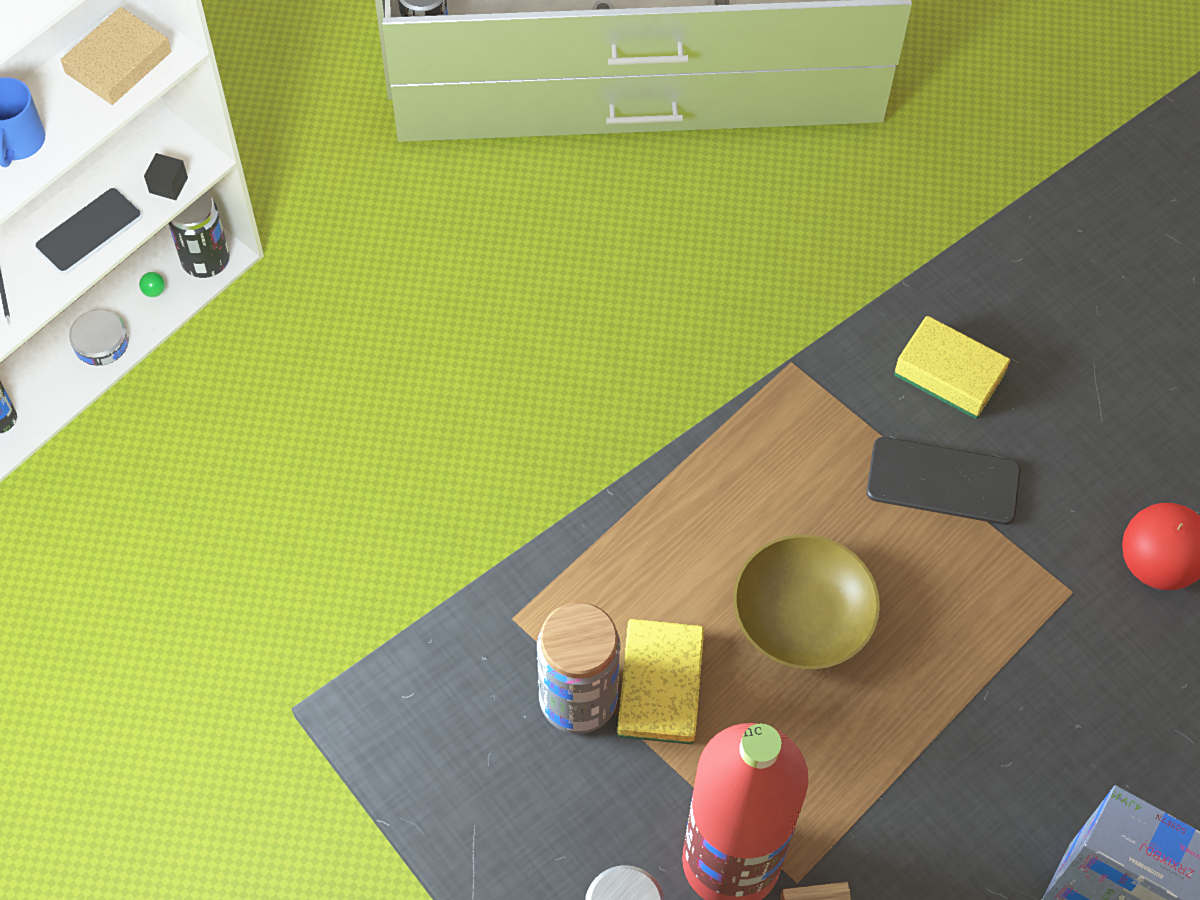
Compare the depth of the bowl at x=806, y=601 and the bottle at x=743, y=812. Which is farther? The bowl.
Out of the sponge at x=951, y=367 and pixel x=875, y=182, which one is the farther away? Pixel x=875, y=182.
Which has the lower depth value, pixel x=183, y=817 or pixel x=657, y=730? Pixel x=657, y=730.
How much deeper does pixel x=104, y=793 sit in the image than pixel x=780, y=551? About 2.7 ft.
Give me the depth of pixel x=409, y=304. About 10.2 ft.
How much distance lies between the sponge at x=951, y=367 and the bottle at x=743, y=812, point to point? About 2.0 ft.
What's the range from the camera to pixel x=211, y=155? About 9.6 ft.
